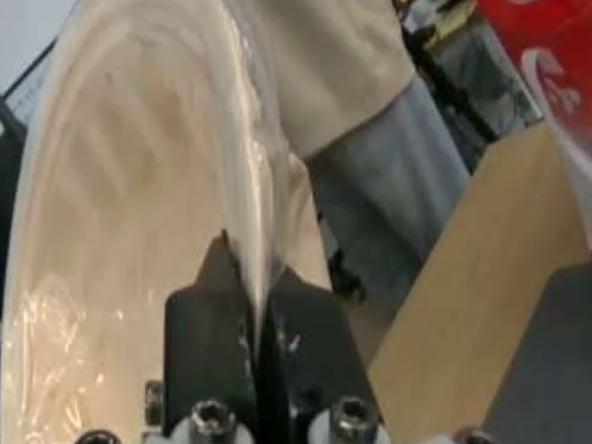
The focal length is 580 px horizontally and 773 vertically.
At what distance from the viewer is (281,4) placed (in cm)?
116.4

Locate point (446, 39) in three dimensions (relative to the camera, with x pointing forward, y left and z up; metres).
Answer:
(1.866, -0.437, 0.404)

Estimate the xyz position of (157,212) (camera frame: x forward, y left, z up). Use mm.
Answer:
(193, 47, 3)

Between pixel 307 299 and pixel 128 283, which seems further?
pixel 128 283

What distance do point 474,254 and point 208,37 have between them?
78.2 cm

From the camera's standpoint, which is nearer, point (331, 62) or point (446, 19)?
point (331, 62)

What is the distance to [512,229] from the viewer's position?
855 millimetres

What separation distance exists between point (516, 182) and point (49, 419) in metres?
0.855

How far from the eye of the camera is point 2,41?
8.749 feet

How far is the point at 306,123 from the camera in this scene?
1.205 m

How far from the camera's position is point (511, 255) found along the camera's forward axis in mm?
819

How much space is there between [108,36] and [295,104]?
3.373 feet

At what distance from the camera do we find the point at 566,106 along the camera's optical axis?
1.830ft

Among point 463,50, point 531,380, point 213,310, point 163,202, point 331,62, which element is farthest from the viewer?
point 463,50

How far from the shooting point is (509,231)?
33.94 inches

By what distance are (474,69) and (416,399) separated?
1.320 meters

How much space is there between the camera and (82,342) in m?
0.201

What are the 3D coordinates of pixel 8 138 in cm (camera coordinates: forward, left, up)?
(62.3, 32.7, 7.4)

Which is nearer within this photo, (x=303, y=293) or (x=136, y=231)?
(x=303, y=293)

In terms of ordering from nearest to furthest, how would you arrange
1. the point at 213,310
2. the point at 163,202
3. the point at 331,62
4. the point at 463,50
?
the point at 213,310 → the point at 163,202 → the point at 331,62 → the point at 463,50

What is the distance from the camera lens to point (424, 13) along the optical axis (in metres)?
2.036

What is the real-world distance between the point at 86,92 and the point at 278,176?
89 millimetres
